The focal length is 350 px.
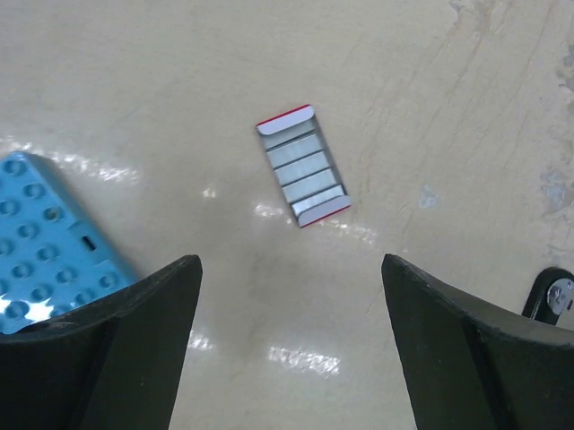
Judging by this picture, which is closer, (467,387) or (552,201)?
(467,387)

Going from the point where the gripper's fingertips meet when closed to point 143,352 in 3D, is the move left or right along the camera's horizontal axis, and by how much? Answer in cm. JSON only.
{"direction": "left", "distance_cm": 3.9}

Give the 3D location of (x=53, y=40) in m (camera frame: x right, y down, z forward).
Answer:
(-0.145, -0.108, 0.209)

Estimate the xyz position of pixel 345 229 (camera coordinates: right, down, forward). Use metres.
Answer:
(0.036, 0.006, 0.247)

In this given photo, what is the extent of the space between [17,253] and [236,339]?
13.7cm

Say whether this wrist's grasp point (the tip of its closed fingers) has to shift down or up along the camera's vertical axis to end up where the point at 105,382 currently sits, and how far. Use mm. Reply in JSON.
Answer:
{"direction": "down", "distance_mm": 17}

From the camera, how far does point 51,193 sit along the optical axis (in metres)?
0.19

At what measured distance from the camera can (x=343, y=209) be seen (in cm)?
23.6

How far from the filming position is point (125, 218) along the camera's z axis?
0.724ft

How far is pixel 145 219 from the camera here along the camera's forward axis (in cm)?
22.3

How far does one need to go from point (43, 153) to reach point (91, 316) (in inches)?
6.98

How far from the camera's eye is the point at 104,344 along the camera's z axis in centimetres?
7.5

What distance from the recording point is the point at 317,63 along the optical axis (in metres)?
0.24

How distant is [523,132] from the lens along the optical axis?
270mm

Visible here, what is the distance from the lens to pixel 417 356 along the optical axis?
108 mm

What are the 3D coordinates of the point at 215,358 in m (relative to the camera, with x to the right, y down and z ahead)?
(-0.052, 0.092, 0.234)

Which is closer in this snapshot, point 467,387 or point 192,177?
point 467,387

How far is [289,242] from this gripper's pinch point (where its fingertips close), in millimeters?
91

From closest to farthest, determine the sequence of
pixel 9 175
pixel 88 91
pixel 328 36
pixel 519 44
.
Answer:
pixel 9 175
pixel 88 91
pixel 328 36
pixel 519 44

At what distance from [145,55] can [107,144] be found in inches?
2.41

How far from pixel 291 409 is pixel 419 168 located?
0.19 m

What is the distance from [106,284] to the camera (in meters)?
0.20

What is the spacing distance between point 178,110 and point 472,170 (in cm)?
21.3

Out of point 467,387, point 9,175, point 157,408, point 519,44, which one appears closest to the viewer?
point 467,387

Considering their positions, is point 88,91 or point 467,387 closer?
point 467,387

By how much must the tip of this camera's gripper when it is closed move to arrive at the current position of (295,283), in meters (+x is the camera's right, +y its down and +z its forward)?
(0.002, 0.025, 0.093)

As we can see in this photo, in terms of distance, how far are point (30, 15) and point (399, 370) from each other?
1.094 ft
